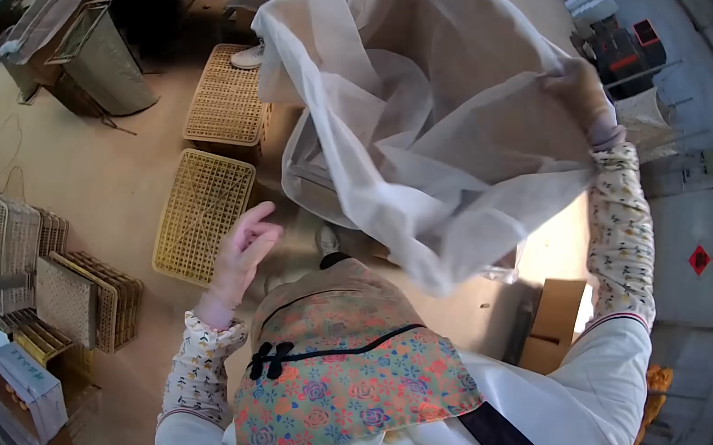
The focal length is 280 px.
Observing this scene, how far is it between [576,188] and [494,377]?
236 millimetres

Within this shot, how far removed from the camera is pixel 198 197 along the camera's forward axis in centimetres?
102.7

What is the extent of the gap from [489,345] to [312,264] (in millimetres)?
1524

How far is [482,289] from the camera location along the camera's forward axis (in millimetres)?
1757

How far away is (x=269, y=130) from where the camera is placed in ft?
4.289

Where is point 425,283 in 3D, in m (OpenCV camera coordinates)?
(0.069, 0.062, 0.272)

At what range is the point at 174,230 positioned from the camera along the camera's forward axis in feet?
3.206

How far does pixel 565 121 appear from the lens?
0.884 feet

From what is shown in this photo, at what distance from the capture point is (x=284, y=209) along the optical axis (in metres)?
1.458

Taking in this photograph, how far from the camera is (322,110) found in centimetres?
26.9

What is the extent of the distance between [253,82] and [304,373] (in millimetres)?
1248

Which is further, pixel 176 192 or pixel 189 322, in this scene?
pixel 176 192

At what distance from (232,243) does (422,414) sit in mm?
293

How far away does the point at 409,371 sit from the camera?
0.240 meters

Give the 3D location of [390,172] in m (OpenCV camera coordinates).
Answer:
(0.066, -0.099, 0.542)

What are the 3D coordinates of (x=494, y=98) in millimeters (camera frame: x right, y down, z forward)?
(217, -196, 368)

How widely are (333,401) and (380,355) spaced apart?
7.7 centimetres

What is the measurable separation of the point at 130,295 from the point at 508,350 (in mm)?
2601

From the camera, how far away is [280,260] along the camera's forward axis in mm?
1308
